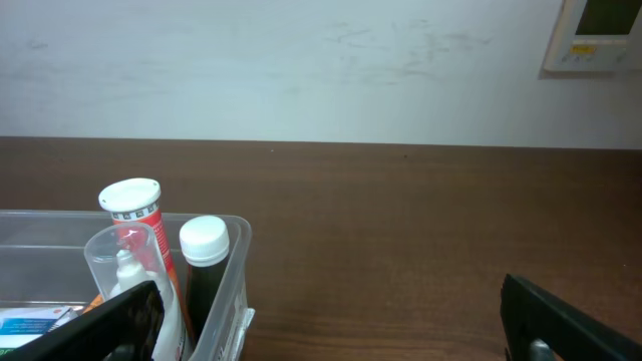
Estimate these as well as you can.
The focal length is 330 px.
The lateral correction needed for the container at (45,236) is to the left.
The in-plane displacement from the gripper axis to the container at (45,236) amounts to 9.2 inches left and 3.5 inches down.
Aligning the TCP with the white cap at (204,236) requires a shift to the left.
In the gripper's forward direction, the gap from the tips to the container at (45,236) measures 6.2 inches.
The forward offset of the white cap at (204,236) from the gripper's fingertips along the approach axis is 3.9 inches.
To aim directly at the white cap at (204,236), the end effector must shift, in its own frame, down.
